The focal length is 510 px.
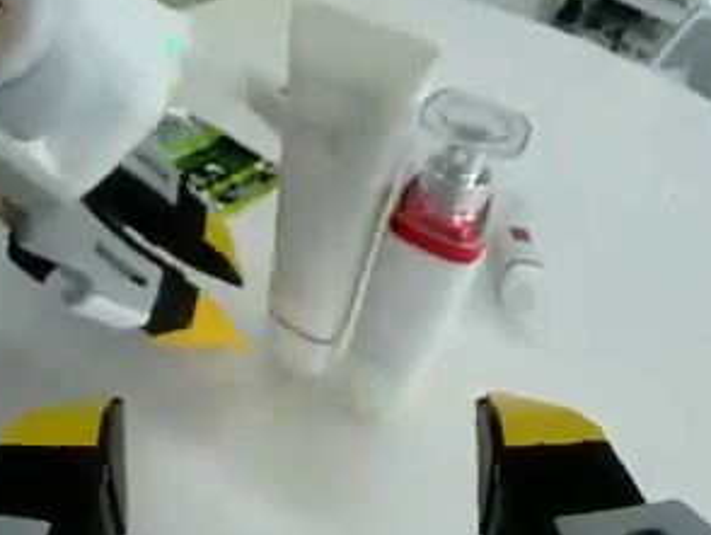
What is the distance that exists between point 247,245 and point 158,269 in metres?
0.142

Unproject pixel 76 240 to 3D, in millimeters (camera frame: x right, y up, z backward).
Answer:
(-101, 7, -167)

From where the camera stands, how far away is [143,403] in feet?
0.795

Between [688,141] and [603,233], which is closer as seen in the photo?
[603,233]

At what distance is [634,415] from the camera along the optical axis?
29.3 cm

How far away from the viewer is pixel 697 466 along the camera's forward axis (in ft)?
0.875

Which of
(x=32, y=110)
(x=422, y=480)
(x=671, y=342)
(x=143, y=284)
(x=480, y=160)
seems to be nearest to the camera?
(x=32, y=110)

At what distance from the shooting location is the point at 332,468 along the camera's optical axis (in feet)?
0.793

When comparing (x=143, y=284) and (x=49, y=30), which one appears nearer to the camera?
(x=49, y=30)

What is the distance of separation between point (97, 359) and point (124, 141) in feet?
0.544

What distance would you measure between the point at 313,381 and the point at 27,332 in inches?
6.50

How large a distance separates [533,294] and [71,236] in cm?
27.7

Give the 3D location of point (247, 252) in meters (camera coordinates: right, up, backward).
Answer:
(-0.071, 0.009, -0.336)

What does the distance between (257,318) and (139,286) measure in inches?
4.51

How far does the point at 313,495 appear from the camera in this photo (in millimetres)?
229

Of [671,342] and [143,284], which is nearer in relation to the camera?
[143,284]

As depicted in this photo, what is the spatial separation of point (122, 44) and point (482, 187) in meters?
0.127

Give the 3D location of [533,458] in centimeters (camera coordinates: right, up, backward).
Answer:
(3.3, -3.6, -8.7)

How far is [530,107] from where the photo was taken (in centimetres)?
61.0

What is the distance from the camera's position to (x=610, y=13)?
2.714 meters

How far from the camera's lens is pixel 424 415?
27.4 centimetres

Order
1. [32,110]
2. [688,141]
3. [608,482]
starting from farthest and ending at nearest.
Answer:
[688,141] > [32,110] > [608,482]

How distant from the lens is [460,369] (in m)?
0.302
